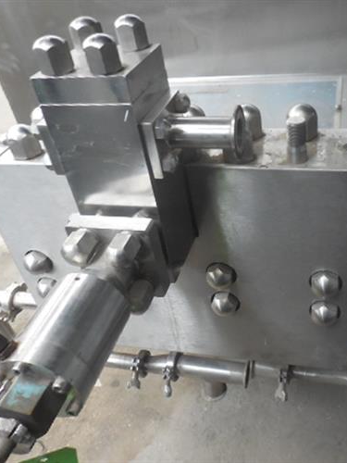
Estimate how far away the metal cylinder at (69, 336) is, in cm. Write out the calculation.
Edge pixels: (102, 278), (48, 377)
Physical span ≈ 10.1 cm
Apparent span = √((102 - 48)² + (377 - 278)²) = 113 px
Focal length ≈ 450 px
Depth = focal length · physical span / apparent span = 450 · 10.1 / 113 = 40.2 cm
